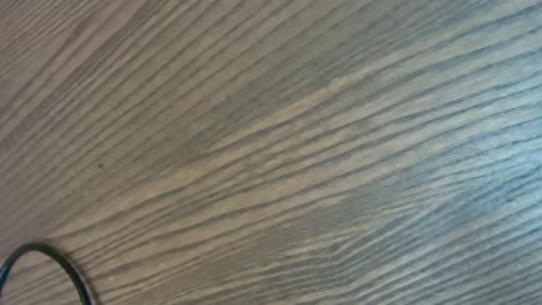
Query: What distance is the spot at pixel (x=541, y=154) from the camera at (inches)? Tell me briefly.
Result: Roughly 7.8 in.
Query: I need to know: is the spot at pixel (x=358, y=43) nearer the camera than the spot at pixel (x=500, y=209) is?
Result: no
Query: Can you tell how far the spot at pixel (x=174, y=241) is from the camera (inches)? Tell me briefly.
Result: Somewhere near 12.0 in.
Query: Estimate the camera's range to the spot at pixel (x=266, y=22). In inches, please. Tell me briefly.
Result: Approximately 11.1 in.
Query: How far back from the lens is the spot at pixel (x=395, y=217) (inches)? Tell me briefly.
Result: 9.1 in, roughly.
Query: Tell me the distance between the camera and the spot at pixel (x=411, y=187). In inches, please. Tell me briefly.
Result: Roughly 9.0 in.
